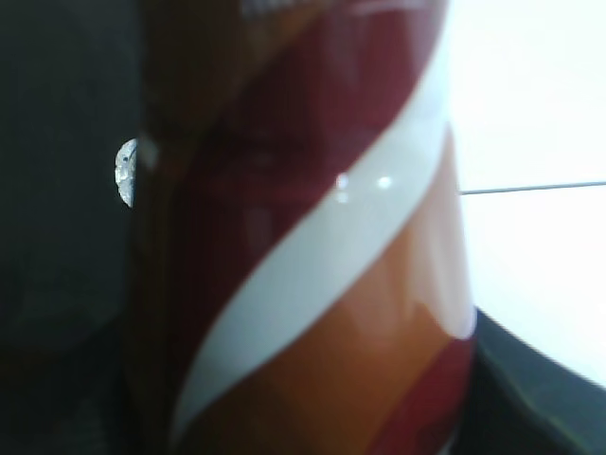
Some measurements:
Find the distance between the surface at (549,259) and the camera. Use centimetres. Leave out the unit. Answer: 41.2
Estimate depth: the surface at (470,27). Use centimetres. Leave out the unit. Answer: 44.9
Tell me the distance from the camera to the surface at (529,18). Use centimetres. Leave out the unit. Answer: 46.1
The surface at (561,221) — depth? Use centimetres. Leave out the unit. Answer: 42.0
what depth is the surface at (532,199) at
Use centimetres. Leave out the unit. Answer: 42.7
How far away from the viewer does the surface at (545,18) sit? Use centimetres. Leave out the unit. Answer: 46.1
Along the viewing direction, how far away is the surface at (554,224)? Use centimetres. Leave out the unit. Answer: 41.9
